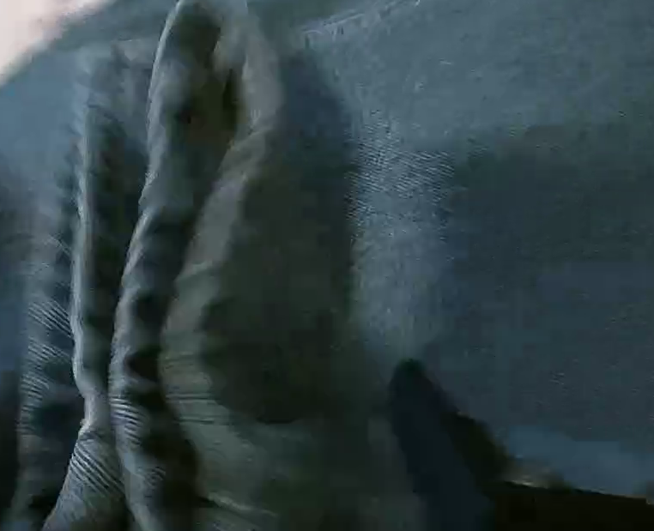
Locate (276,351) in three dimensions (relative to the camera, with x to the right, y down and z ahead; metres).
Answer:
(-0.010, 0.018, 0.109)

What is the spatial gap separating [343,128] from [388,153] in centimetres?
1.3

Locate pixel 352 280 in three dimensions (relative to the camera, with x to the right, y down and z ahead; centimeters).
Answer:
(0.6, 0.3, 12.0)

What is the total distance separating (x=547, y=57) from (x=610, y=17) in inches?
0.93

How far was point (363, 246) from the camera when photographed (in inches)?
4.75

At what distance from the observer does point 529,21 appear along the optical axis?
0.12 meters

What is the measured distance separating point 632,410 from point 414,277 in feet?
0.20

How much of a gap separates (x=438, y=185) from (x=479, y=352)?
0.124 ft

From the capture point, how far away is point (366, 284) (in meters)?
0.12

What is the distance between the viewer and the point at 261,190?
111 mm

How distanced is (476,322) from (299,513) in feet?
0.18

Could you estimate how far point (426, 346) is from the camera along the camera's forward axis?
0.11 metres

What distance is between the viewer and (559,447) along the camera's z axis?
0.333 feet

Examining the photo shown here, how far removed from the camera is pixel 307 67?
0.417 feet

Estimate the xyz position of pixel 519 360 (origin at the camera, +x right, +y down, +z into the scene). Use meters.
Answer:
(0.042, 0.020, 0.106)

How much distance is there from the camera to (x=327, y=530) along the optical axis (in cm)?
10.3

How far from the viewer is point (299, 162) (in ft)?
0.39
